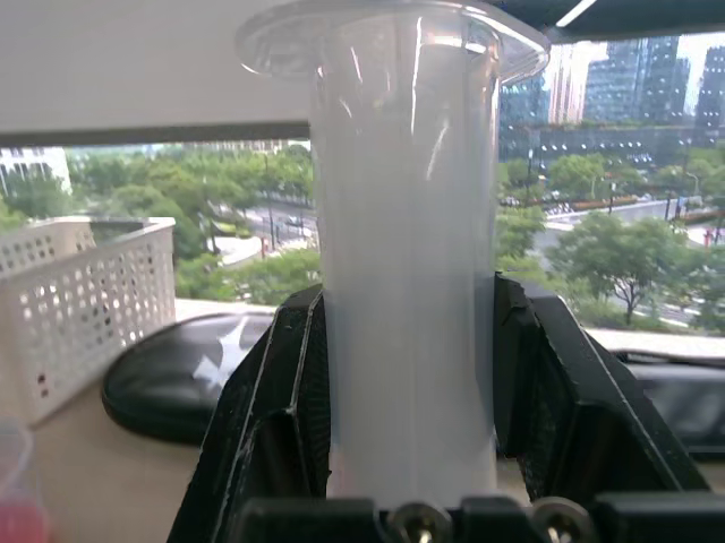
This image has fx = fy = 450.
the barrel @ (401, 283) z-depth - 3.2 in
the point at (437, 431) camera distance - 3.3 in
spatial distance the barrel @ (401, 283) to the point at (512, 447) - 1.4 in
distance from camera to the point at (512, 447) - 3.1 in
